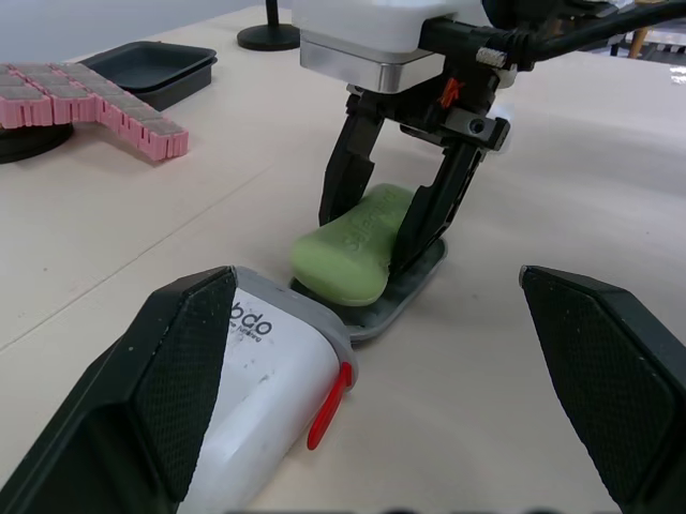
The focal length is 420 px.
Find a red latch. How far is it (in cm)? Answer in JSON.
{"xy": [344, 380], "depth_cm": 16.0}
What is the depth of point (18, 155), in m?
0.32
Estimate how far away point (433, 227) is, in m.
0.19
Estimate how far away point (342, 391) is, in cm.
15.9
